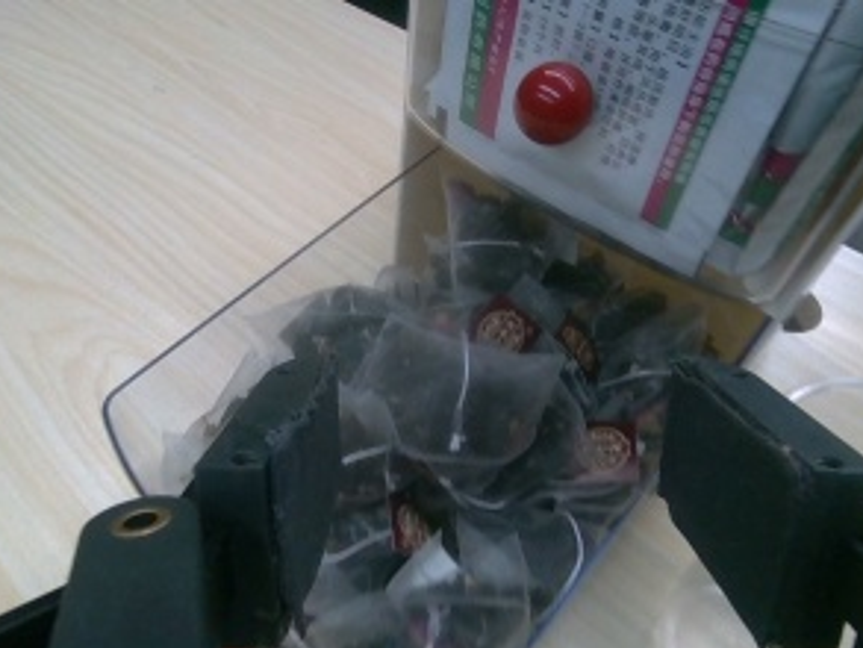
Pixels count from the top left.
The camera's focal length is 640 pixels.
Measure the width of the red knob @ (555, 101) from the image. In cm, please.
My estimate is 1.6 centimetres.
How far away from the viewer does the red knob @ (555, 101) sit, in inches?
About 5.3 inches from the camera.
